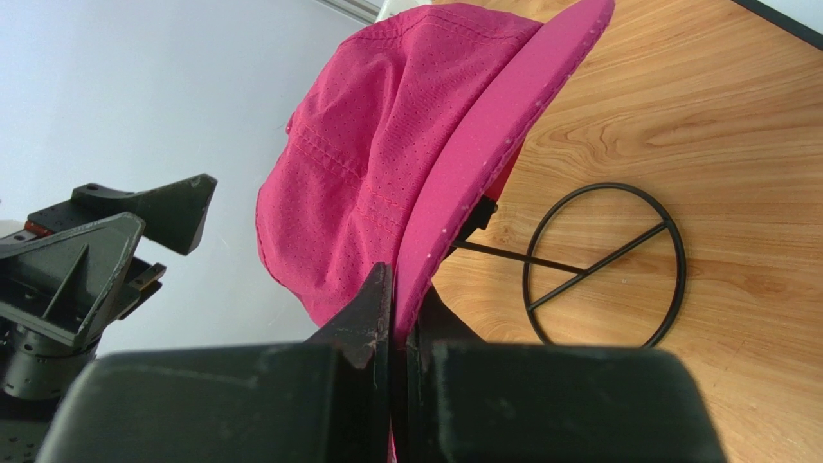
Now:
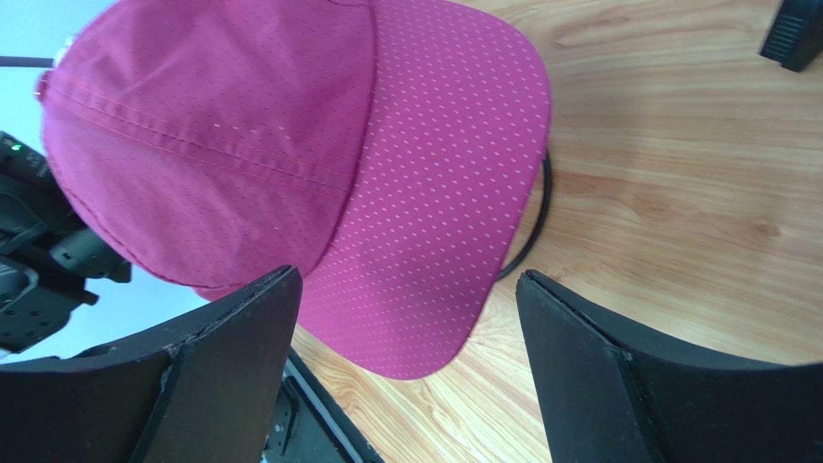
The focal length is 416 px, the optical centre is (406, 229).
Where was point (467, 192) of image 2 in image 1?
moved
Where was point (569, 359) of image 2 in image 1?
on the gripper
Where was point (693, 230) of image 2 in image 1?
[819, 310]
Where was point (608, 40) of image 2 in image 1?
[698, 139]
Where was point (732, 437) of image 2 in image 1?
on the gripper
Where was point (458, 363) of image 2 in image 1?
hidden
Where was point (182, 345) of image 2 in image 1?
on the gripper
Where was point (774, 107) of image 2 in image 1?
out of view
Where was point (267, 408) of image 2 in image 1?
on the gripper
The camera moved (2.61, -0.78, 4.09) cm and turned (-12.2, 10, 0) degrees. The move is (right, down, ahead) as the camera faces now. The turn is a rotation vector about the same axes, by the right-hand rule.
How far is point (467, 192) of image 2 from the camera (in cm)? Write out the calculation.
In image 1: it moved, so can't triangulate
Estimated depth ≈ 15.1 cm
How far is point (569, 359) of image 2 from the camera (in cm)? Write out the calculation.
In image 1: it moves with the camera, so can't triangulate
Estimated depth ≈ 9.8 cm
